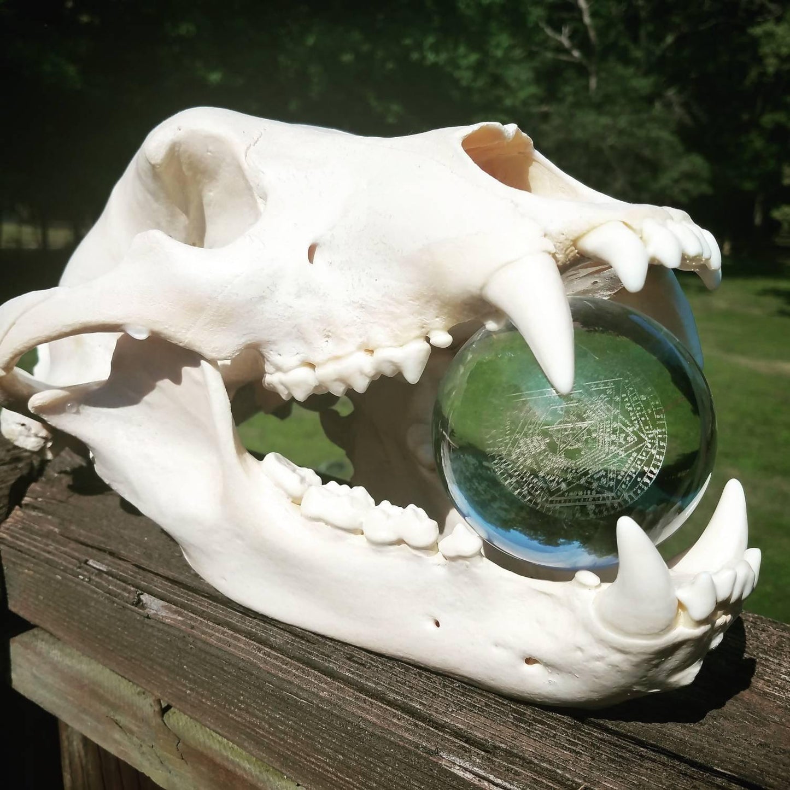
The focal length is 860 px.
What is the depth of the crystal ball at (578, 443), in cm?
23.7
